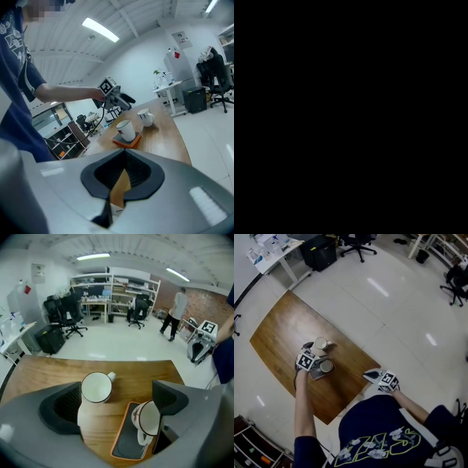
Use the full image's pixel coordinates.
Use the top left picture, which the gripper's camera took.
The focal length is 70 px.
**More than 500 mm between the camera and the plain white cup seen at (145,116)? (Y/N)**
N.

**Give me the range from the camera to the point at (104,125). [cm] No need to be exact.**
About 371 cm.

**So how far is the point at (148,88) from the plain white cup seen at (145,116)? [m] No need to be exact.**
About 2.37 m.

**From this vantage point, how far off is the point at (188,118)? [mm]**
About 996 mm.

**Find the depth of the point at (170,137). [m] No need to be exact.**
About 0.22 m.

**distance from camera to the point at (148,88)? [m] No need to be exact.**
About 2.24 m.

